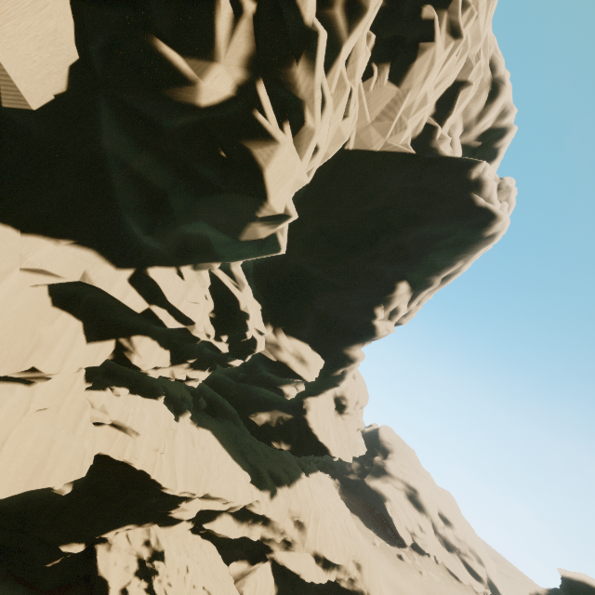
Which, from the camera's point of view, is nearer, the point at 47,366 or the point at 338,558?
the point at 47,366

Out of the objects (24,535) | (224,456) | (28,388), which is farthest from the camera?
(224,456)

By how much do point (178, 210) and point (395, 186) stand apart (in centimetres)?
1728

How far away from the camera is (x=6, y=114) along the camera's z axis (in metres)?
5.03

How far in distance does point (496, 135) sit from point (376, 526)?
7304 cm

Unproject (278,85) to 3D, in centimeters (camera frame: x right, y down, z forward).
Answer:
(-46, -505, 711)

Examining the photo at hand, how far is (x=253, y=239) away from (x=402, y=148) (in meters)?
14.0

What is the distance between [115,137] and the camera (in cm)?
675

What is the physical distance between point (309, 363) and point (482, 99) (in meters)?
23.4

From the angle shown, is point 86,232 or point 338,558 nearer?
point 86,232

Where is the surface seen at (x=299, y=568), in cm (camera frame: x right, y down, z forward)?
(19, 2216, 2433)

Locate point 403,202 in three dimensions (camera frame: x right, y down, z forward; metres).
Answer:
(7.63, -6.89, 21.50)

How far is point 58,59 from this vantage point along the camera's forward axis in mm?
4883

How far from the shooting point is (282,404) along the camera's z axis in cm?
3097

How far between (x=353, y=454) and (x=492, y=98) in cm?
3374

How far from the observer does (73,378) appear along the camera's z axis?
409 inches

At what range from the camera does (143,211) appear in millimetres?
7730

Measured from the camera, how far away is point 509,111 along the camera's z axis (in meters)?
24.5

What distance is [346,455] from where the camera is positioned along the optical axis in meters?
29.2

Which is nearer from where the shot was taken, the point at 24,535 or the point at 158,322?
the point at 158,322

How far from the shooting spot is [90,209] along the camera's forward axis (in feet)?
24.9

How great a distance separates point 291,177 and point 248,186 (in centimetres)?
117

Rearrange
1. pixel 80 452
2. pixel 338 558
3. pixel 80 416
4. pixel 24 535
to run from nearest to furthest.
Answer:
pixel 80 452 < pixel 80 416 < pixel 24 535 < pixel 338 558
